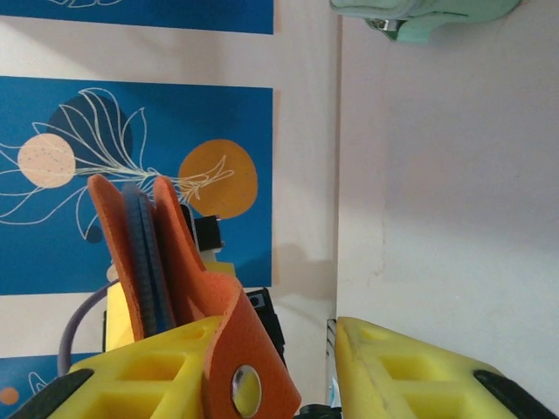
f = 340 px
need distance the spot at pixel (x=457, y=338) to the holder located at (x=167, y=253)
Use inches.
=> My estimate is 13.1 in.
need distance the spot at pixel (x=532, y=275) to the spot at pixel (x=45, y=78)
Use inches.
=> My estimate is 30.9 in.
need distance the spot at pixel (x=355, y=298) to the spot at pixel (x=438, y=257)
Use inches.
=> My estimate is 10.3 in.
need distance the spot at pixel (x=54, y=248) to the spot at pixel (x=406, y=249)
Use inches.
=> My estimate is 25.0 in.
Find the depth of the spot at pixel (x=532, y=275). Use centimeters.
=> 25.0 cm.
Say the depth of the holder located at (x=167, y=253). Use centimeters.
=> I'd say 9.4 cm.
